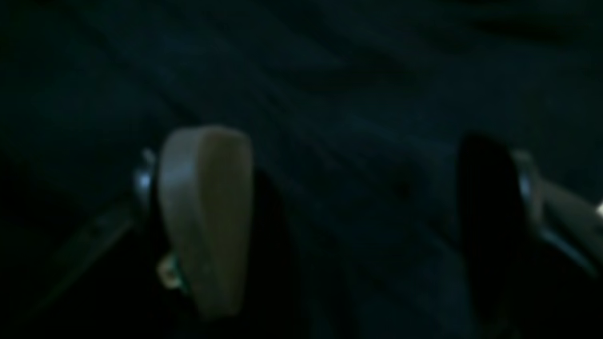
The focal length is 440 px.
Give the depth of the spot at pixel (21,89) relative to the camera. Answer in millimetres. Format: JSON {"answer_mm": 130}
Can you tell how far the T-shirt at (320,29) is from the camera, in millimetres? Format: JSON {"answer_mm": 156}
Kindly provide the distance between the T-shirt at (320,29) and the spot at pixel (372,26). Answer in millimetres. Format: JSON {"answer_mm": 19}
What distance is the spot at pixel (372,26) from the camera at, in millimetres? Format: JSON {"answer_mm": 157}
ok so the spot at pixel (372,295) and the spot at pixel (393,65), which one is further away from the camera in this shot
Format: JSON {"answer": "spot at pixel (393,65)"}
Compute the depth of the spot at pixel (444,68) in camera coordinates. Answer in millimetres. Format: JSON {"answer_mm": 145}
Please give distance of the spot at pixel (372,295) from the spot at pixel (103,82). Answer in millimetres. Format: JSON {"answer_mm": 100}
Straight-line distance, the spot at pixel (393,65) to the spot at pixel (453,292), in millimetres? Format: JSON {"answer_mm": 81}
